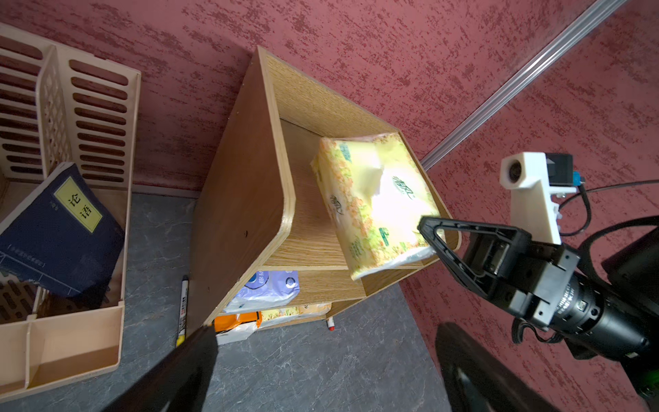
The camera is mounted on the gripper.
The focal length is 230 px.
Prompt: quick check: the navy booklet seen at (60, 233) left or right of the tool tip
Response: left

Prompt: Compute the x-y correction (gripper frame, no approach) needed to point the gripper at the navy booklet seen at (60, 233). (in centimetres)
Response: The gripper should go 35.8 cm to the left and 8.4 cm down.

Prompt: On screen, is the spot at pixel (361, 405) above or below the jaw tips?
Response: The spot at pixel (361, 405) appears below the jaw tips in the picture.

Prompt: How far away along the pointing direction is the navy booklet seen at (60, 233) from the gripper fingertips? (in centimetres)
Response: Roughly 19.7 cm ahead of the tips.

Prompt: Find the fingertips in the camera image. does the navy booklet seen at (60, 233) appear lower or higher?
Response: In the camera image, the navy booklet seen at (60, 233) appears higher than the fingertips.

